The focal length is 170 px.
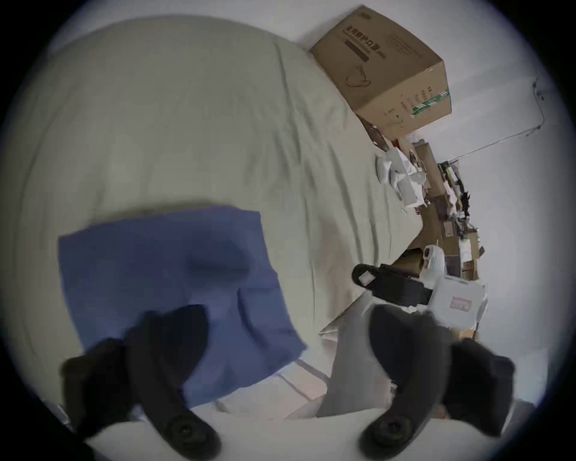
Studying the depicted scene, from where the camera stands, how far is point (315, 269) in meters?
0.26

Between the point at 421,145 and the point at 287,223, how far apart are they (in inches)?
68.46

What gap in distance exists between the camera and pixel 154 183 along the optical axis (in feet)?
0.48

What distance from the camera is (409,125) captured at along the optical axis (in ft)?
2.28

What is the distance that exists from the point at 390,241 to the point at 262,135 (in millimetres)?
437

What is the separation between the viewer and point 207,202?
0.597 ft

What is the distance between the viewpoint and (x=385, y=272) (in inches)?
8.86

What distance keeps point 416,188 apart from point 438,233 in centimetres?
61.1

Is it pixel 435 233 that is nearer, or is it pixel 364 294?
pixel 364 294

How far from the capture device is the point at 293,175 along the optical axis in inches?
10.59

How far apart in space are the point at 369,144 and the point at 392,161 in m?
0.18

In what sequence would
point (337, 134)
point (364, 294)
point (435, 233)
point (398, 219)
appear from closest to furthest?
point (364, 294) → point (337, 134) → point (398, 219) → point (435, 233)

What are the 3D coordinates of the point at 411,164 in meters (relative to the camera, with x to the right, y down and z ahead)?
(0.601, -0.327, 0.651)

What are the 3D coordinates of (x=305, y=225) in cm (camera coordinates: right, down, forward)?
(2.7, -0.9, 26.2)

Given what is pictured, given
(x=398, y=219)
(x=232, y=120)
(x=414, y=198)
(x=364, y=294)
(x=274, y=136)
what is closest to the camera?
(x=232, y=120)

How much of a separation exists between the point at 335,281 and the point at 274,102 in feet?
1.21

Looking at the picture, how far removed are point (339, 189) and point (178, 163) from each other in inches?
11.57

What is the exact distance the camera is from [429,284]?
0.18 meters

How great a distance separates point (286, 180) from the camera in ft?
0.85

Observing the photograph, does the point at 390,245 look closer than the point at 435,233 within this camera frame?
Yes

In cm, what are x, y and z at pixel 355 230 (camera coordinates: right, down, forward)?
(13.9, -0.1, 33.9)

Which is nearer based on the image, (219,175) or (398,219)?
(219,175)

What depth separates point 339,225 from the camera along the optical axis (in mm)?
311
